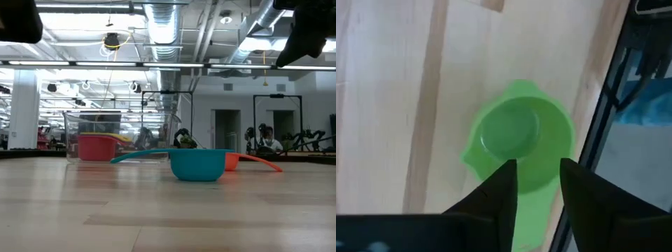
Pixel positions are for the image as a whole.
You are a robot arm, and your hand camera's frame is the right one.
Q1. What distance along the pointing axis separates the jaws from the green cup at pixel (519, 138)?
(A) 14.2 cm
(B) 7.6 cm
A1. (B)

